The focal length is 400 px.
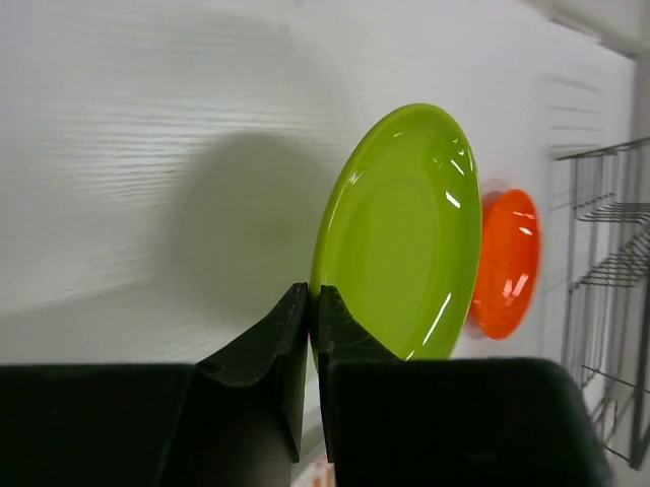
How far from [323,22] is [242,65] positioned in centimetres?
6.3

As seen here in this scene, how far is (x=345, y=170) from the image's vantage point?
140mm

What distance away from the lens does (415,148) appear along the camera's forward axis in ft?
0.604

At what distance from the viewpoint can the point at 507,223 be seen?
1.324ft

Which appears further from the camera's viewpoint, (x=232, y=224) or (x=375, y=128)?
(x=232, y=224)

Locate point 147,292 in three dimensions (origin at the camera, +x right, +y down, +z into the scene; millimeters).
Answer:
(-80, 19, 175)

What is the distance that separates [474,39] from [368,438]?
0.378 m

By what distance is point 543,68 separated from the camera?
1.432 ft

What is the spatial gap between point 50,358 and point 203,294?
0.066m

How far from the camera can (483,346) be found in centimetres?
41.2

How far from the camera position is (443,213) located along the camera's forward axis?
21.7 centimetres

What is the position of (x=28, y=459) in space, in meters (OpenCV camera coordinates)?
(-0.022, 0.016, 0.029)

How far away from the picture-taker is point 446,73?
310 mm

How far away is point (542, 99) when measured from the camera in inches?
17.49

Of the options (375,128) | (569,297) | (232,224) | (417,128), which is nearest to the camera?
(375,128)

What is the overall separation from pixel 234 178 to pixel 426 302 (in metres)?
0.121

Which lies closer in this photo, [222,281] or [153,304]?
[153,304]
